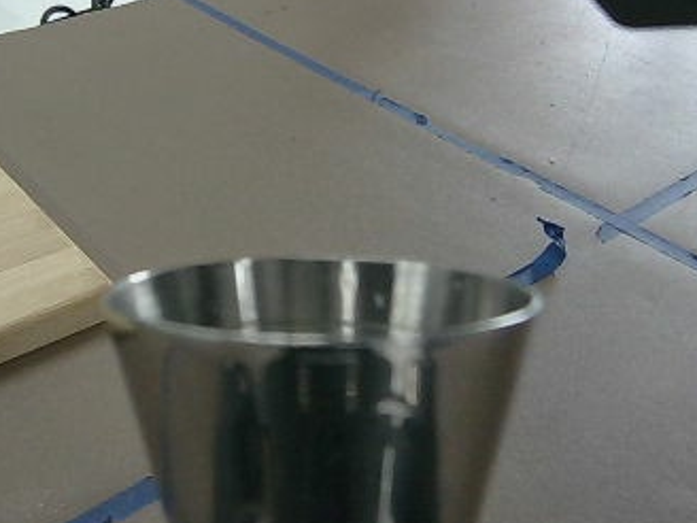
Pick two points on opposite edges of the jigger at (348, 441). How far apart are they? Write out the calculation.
Physical size ≈ 3.8 cm
Edges: (145, 441), (496, 441)
Size in the image = 496 − 145 = 351 px
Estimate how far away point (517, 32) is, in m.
0.706
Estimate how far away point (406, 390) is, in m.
0.098
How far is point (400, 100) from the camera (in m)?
0.612
